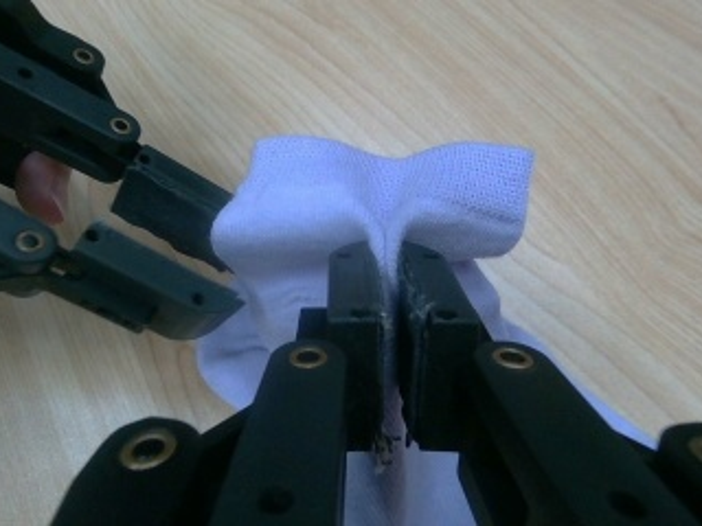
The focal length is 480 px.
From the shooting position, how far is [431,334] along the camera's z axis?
0.076m

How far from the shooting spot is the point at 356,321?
0.245 ft

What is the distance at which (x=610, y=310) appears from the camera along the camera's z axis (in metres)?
0.170

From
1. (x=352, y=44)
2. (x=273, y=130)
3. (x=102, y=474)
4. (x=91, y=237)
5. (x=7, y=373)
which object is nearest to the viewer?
(x=102, y=474)

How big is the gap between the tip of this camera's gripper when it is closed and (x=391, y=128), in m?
0.117

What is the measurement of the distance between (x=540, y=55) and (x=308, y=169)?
0.183m

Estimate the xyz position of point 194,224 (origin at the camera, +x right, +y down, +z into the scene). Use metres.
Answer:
(-0.044, -0.011, 0.131)

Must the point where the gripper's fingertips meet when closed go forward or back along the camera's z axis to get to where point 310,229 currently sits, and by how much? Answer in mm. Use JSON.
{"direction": "back", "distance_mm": 18}

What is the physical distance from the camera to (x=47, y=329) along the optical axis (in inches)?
6.60

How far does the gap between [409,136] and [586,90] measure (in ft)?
0.280

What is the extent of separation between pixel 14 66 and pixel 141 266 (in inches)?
2.25

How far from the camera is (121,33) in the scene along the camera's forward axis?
0.240 metres

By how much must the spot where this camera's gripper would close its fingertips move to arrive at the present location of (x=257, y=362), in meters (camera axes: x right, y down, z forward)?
(-0.036, 0.027, 0.044)

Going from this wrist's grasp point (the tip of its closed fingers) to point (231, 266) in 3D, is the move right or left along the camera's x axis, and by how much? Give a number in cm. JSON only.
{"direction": "left", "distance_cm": 3.1}

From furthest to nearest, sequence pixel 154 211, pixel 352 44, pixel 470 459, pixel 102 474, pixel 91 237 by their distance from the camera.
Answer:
pixel 352 44, pixel 154 211, pixel 91 237, pixel 470 459, pixel 102 474

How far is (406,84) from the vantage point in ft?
0.724

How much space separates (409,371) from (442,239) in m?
0.033

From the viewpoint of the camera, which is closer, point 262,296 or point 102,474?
point 102,474

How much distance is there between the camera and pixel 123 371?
0.527 ft

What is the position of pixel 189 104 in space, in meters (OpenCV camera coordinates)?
(-0.075, -0.073, 0.217)

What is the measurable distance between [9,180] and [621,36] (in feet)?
0.870

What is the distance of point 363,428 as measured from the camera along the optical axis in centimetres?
8.0

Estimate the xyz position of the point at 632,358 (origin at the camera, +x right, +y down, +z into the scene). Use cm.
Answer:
(9.4, 3.2, 16.2)

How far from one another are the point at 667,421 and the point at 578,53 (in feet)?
0.551

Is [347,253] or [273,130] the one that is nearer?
[347,253]

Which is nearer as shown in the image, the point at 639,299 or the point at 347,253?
the point at 347,253

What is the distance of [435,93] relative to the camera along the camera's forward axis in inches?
8.56
